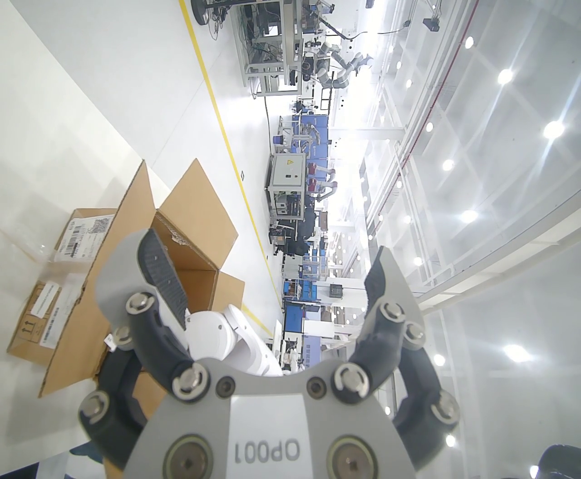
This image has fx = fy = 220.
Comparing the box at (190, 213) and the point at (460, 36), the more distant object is the point at (460, 36).
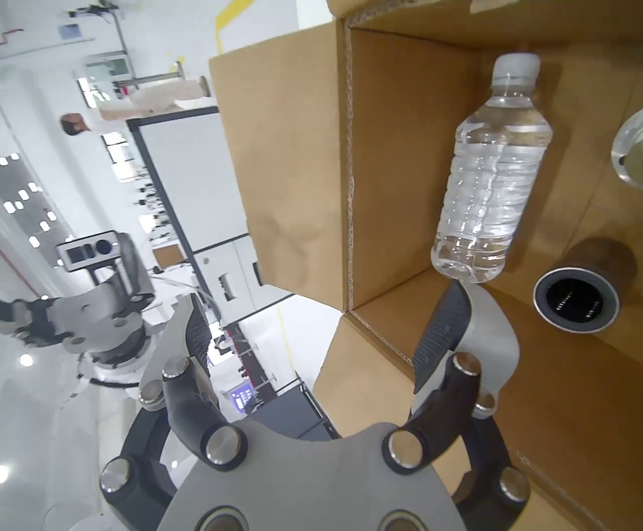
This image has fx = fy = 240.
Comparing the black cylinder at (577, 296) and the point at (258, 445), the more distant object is the black cylinder at (577, 296).
